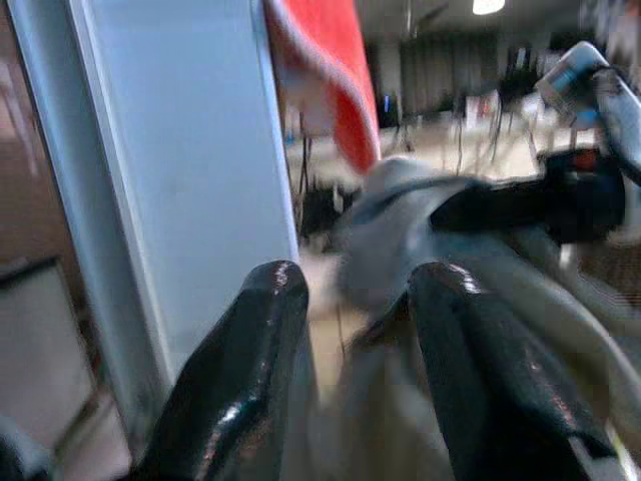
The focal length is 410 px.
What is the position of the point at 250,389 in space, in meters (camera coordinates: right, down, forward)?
(-0.011, 0.022, 0.060)

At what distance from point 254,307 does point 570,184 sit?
8.46 inches

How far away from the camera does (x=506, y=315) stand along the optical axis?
0.071 m

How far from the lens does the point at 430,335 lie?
8.3 centimetres

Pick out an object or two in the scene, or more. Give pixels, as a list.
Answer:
- red cloth (331,81)

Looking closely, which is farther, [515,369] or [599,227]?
[599,227]

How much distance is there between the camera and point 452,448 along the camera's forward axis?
0.074m

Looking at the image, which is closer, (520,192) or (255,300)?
(255,300)

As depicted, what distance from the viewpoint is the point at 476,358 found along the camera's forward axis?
0.065 metres

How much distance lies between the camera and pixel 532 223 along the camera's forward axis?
23.4 centimetres

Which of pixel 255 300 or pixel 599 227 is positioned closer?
pixel 255 300

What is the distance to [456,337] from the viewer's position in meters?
0.071

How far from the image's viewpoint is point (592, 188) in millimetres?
218

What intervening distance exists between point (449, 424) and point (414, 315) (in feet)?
0.093

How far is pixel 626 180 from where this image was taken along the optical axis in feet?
0.696

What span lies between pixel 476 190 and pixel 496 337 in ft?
0.630

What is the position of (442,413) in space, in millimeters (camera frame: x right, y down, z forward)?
(22, 33, 77)

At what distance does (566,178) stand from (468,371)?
0.201 meters
